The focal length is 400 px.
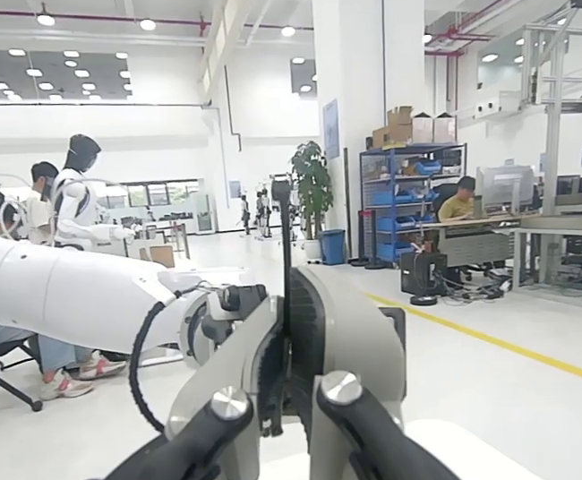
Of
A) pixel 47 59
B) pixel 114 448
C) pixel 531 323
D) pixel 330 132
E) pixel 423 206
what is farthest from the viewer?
pixel 47 59

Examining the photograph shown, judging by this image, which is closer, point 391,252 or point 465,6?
point 391,252

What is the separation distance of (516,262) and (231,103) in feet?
17.674

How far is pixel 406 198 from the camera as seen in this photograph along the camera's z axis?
522.8 cm

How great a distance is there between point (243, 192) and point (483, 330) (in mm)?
5268

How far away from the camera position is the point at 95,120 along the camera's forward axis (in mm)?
6984

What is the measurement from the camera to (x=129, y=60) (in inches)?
281.32

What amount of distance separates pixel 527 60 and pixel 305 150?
9.605 feet

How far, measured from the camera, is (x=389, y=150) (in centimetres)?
543.2

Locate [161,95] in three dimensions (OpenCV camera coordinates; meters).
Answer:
(-2.257, -2.429, 7.278)

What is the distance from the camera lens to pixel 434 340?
2812 mm

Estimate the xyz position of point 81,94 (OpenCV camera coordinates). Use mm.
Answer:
(-3506, -2355, 6992)

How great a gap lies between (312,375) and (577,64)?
531.0cm

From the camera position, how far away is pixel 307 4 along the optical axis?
6836 millimetres

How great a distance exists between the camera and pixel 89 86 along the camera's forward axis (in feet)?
23.001

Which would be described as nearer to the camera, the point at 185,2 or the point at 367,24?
the point at 367,24

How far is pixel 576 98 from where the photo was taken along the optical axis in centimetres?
429.0
